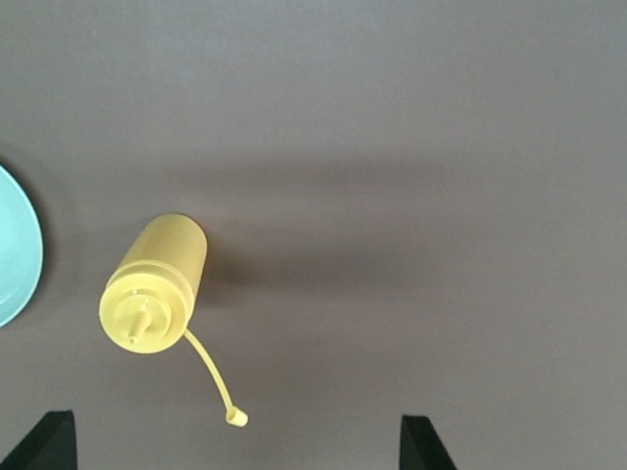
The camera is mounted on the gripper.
Q1. Can you tell me the distance from the gripper's fingers to the yellow squeeze bottle at (x=151, y=291)? Answer in a sentence.
A1. The yellow squeeze bottle at (x=151, y=291) lies roughly 22.8 cm from the fingertips.

